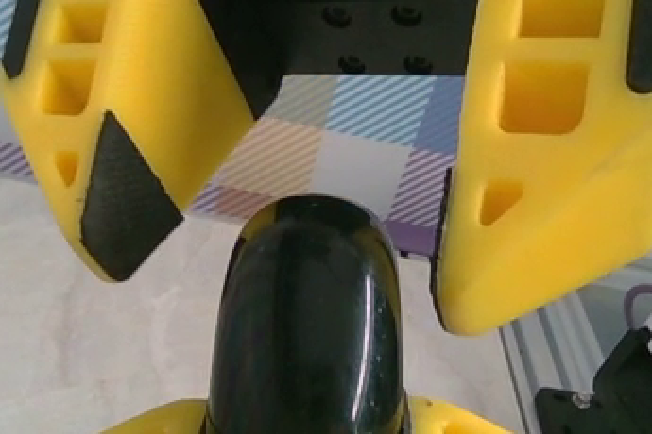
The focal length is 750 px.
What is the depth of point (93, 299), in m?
0.572
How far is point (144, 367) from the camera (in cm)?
52.9
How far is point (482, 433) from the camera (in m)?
0.077
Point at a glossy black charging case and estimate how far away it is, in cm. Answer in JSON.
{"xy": [307, 280], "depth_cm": 7.3}
